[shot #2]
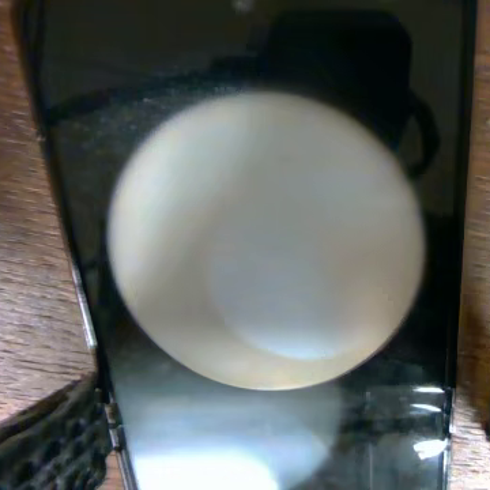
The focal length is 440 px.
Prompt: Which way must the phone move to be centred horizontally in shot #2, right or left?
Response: right

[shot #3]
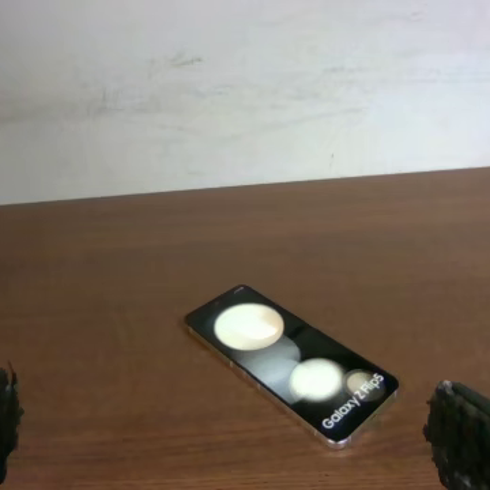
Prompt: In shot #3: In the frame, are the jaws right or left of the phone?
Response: left

